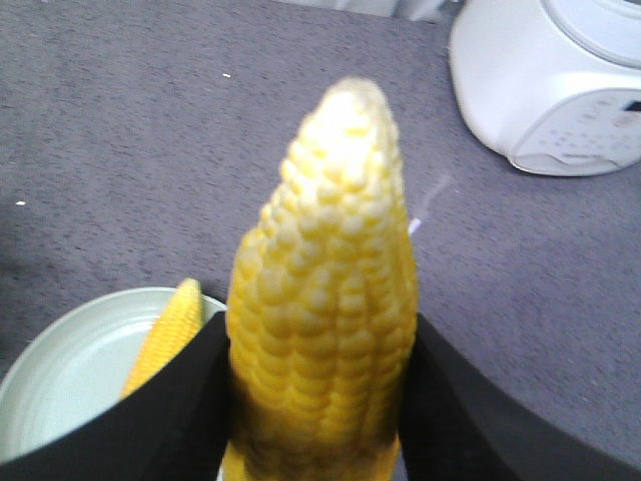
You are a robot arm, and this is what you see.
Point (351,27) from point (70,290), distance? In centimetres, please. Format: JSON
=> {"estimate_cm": 39.8}
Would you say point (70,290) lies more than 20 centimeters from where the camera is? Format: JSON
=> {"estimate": true}
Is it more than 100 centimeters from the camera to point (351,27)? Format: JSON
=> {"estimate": false}
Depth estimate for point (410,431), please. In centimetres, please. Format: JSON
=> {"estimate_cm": 10.1}
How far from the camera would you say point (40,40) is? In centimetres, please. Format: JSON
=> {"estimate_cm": 47.9}
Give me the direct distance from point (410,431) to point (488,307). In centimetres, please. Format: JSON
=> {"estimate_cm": 36.9}
